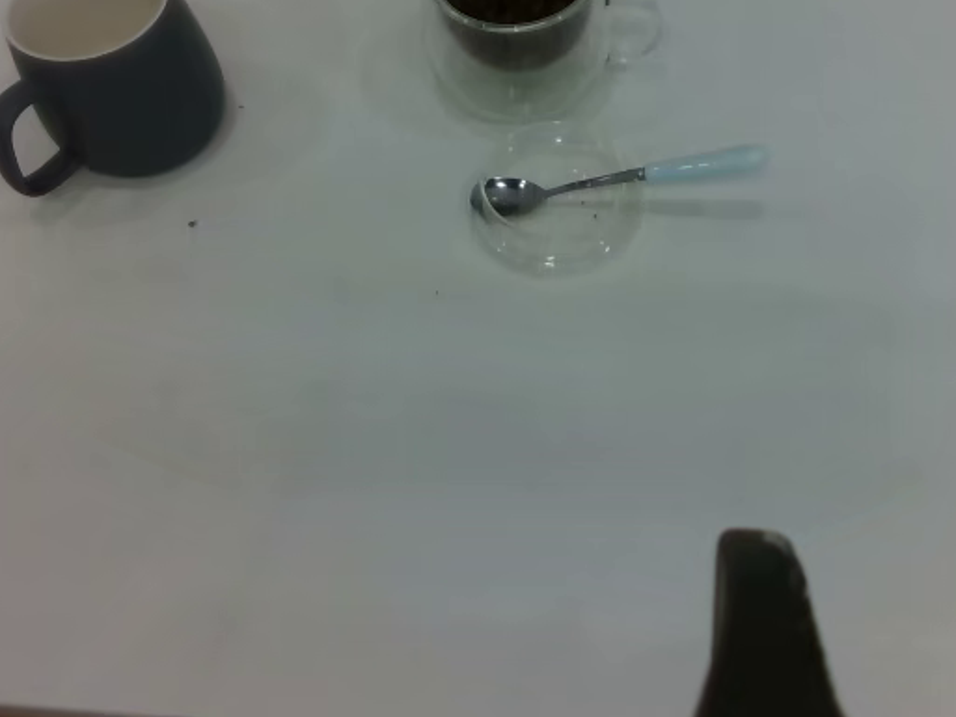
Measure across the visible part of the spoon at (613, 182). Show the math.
Real size ~ 15.0 cm
Edges: (470, 201), (760, 164)
Size in pixels = sqrt((760 - 470)**2 + (201 - 164)**2) = 292 px
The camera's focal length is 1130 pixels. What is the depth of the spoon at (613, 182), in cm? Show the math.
Depth = focal length * real size / size in pixels = 1130 * 15.0 / 292 = 58.0 cm
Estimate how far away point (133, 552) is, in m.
0.48
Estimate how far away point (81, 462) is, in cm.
50.7
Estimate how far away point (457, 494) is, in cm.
49.4
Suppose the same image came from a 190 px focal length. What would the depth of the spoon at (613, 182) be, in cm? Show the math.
Depth = focal length * real size / size in pixels = 190 * 15.0 / 292 = 9.8 cm
